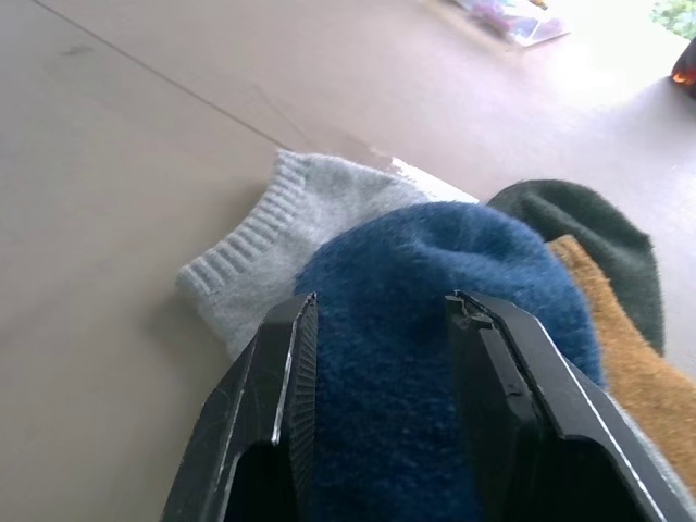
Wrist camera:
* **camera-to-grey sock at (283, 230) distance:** 0.141 m
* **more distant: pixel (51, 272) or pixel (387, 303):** pixel (51, 272)
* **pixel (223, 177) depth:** 0.162 m
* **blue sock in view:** yes
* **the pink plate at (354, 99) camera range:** pink plate not visible
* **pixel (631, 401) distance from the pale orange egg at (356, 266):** no pale orange egg visible
